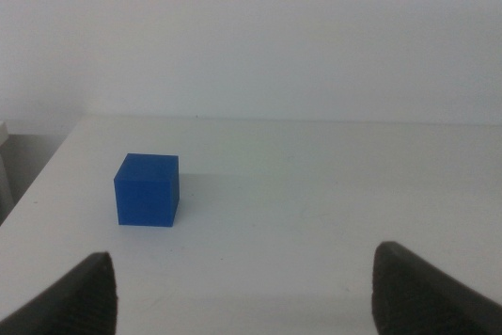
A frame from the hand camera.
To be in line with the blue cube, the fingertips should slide eight centimetres left.
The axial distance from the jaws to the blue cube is twenty-five centimetres.
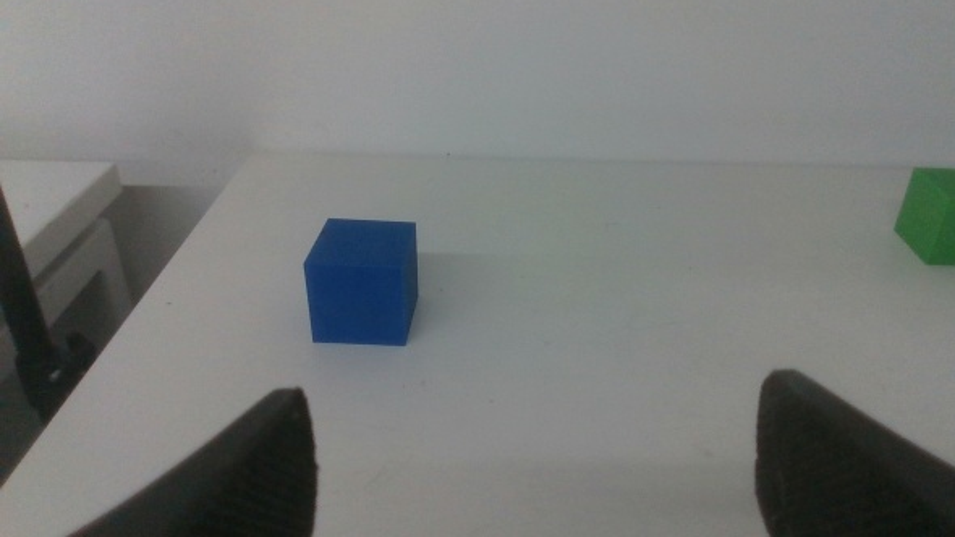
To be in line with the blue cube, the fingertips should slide nine centimetres left.
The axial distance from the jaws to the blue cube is twenty-six centimetres.
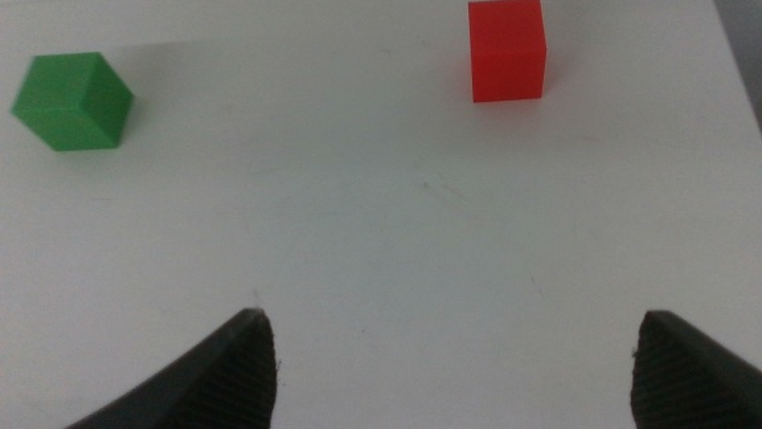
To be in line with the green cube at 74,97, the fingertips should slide twenty-five centimetres left.
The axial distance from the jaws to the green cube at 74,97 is thirty-one centimetres.
